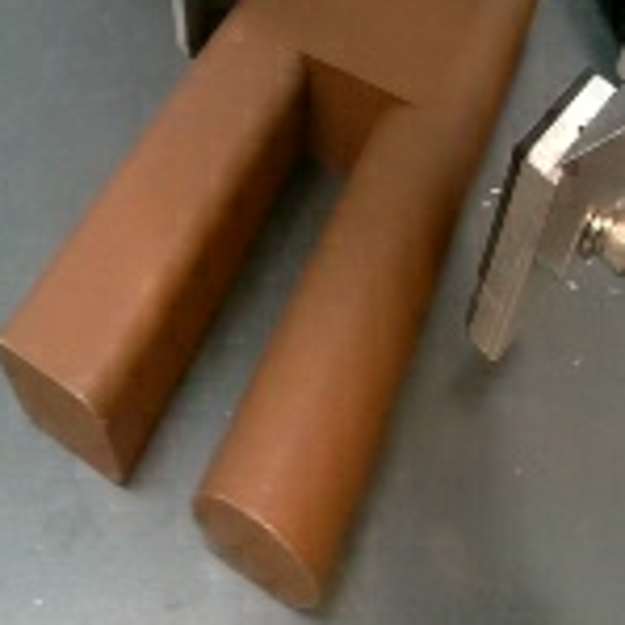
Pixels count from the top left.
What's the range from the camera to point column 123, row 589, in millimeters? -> 115 millimeters
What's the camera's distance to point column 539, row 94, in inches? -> 7.0 inches
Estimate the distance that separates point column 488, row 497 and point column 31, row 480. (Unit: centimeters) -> 8.6 centimeters
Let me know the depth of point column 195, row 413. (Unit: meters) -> 0.131 meters
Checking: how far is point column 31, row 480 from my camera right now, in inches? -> 4.8 inches
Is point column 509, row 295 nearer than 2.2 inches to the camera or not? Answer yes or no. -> no
